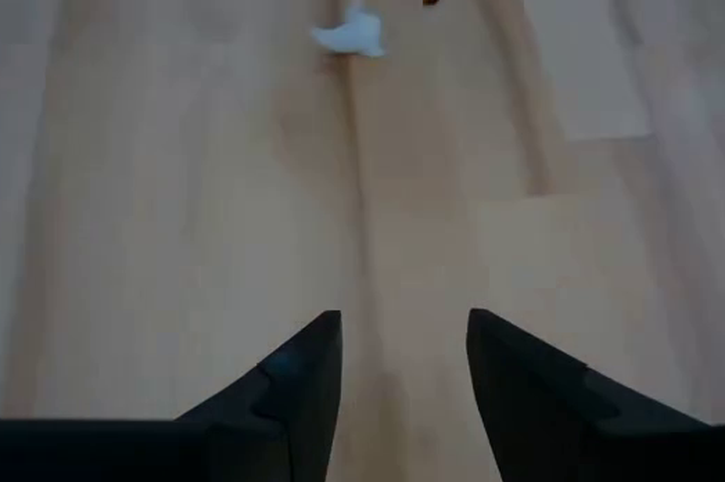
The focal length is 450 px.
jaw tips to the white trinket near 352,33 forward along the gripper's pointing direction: 13.3cm
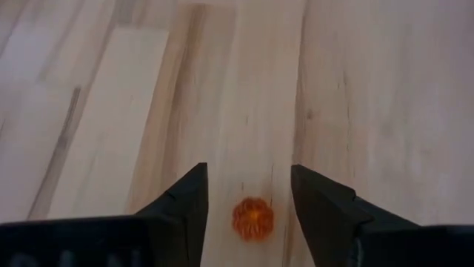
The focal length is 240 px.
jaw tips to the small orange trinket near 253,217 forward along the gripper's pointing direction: 1.3cm
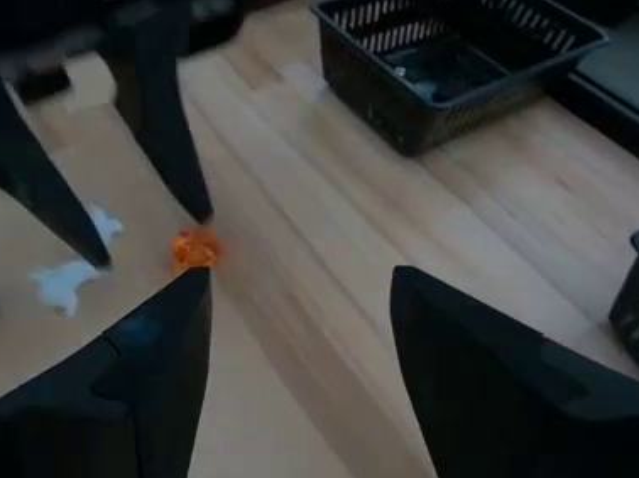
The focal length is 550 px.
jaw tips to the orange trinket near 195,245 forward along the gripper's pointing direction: 14.7cm
